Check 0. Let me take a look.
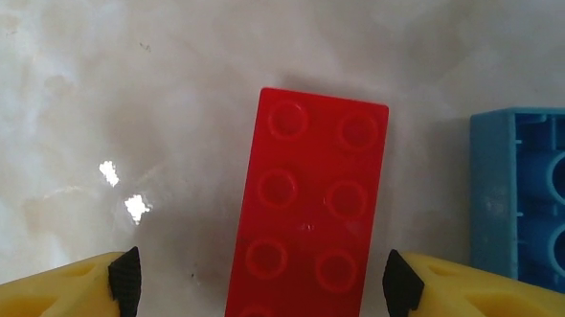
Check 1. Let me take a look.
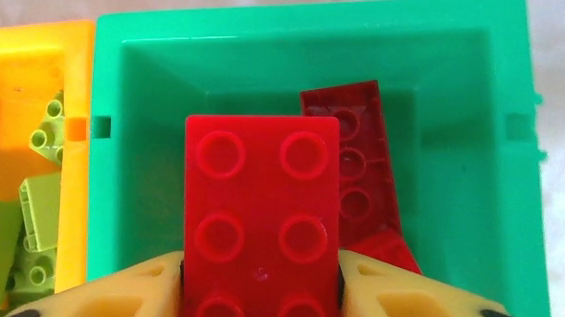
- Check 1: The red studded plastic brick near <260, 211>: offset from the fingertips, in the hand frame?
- 0 mm left, 23 mm up, 6 mm back
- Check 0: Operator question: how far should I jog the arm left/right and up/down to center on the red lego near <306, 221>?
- 11 mm right, 14 mm up
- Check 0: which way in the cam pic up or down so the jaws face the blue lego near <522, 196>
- up
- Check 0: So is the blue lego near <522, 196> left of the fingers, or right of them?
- right
